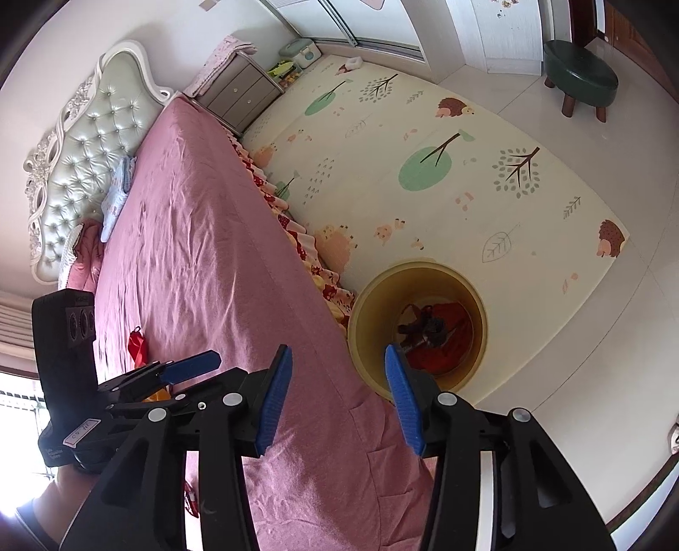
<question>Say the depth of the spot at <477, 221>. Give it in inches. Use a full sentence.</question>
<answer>Measured from the camera, the spot at <477, 221> is 27.4 in away.</answer>
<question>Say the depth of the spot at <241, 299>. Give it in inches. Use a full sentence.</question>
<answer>Measured from the camera, the spot at <241, 299> is 14.9 in away.</answer>
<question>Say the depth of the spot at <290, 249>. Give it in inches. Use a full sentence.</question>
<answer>Measured from the camera, the spot at <290, 249> is 24.3 in away.</answer>
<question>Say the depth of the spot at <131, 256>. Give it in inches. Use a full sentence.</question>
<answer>Measured from the camera, the spot at <131, 256> is 28.8 in away.</answer>
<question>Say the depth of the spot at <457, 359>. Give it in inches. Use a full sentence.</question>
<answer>Measured from the camera, the spot at <457, 359> is 24.8 in away.</answer>
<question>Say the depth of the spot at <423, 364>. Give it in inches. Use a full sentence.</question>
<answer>Measured from the camera, the spot at <423, 364> is 26.4 in away.</answer>
